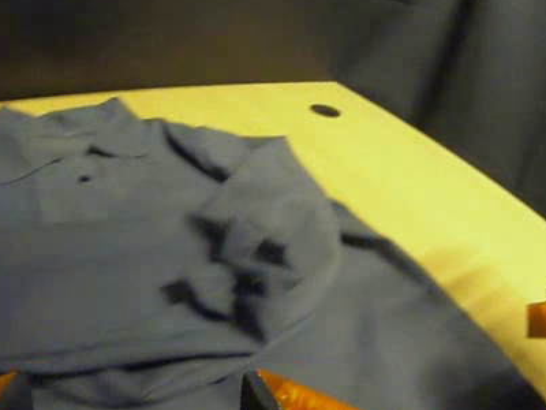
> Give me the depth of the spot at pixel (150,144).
512 mm.
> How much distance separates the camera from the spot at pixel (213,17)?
596 mm.
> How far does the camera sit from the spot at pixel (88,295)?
266 mm.
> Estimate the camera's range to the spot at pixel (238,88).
717 mm.
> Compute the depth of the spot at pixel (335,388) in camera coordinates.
265 mm.
